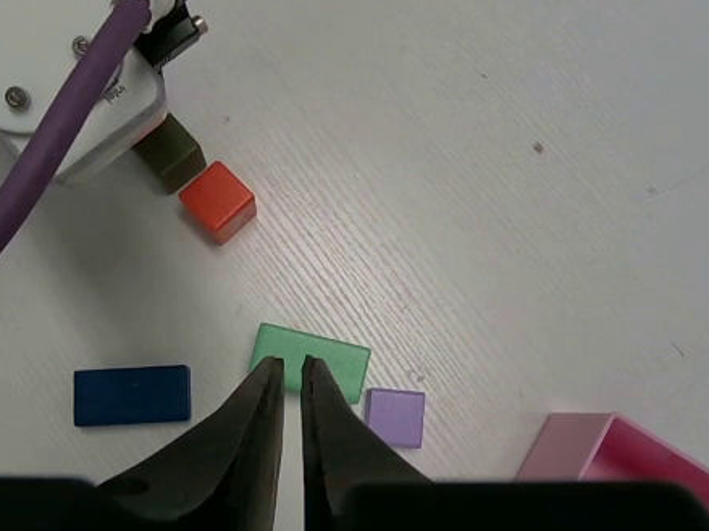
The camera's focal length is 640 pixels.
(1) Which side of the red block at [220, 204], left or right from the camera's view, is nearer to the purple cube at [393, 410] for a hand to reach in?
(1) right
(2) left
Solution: (1) right
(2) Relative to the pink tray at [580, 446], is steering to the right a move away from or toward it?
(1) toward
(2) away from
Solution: (1) toward
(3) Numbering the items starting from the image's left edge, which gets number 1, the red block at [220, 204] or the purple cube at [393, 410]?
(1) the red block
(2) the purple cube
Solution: (1) the red block
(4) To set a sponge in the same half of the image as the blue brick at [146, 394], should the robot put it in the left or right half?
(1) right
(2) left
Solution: (2) left
